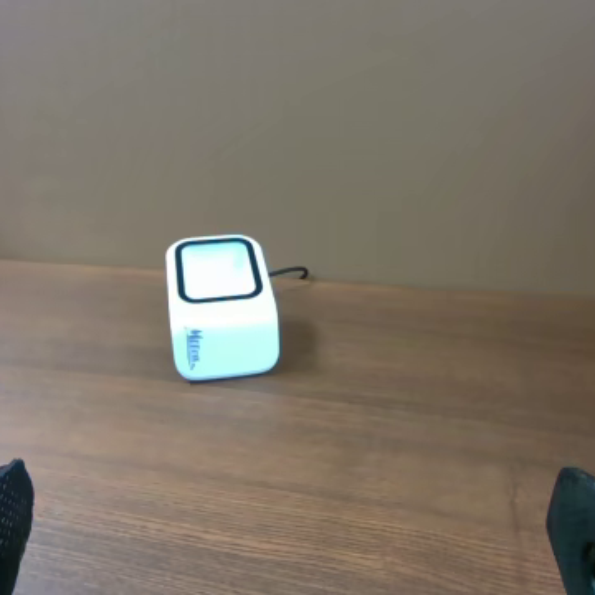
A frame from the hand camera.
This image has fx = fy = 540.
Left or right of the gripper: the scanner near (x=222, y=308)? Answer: left
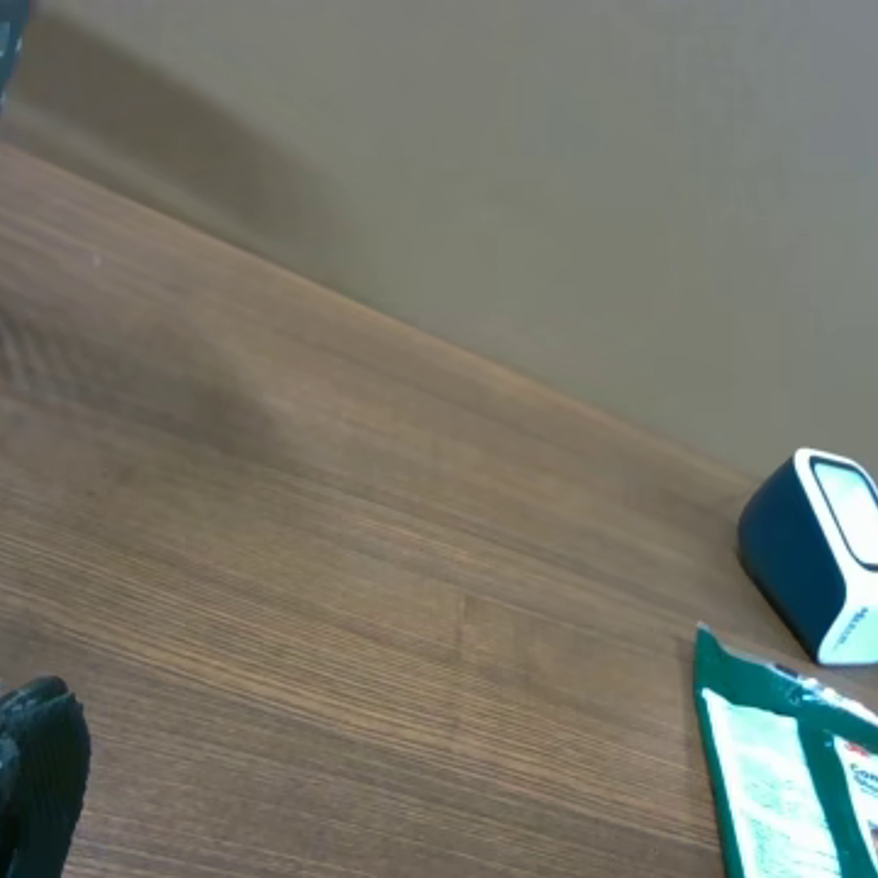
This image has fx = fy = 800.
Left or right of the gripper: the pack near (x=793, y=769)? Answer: right
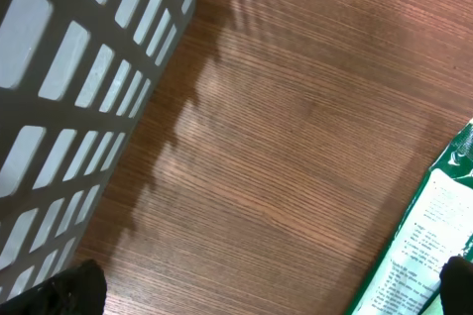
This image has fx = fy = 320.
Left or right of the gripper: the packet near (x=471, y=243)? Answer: right
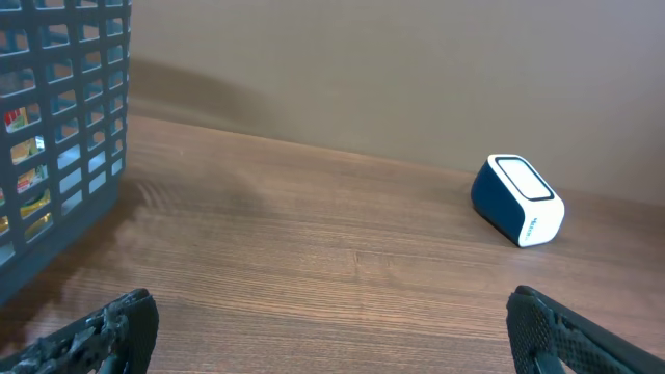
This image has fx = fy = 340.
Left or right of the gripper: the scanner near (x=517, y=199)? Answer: right
